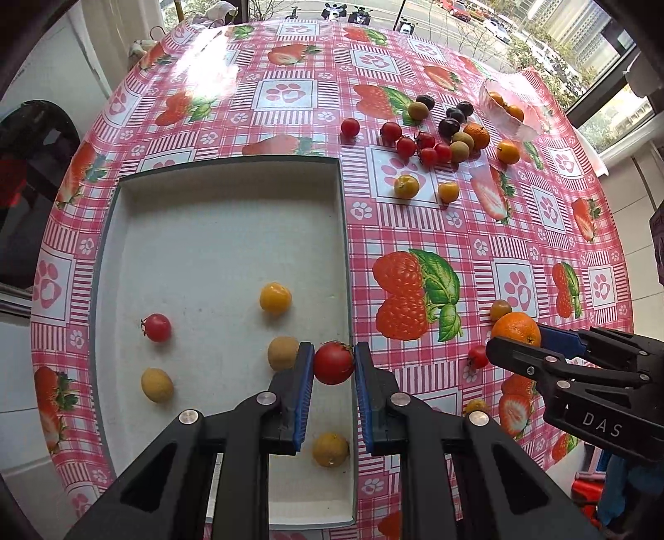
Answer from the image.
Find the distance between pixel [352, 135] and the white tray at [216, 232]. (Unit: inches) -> 6.5
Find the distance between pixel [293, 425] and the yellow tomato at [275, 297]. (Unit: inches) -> 4.3
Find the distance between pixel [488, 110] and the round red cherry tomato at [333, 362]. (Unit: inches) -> 16.1
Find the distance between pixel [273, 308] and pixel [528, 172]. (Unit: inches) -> 15.8
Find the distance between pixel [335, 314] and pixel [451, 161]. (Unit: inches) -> 8.7
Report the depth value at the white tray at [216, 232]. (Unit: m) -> 0.196
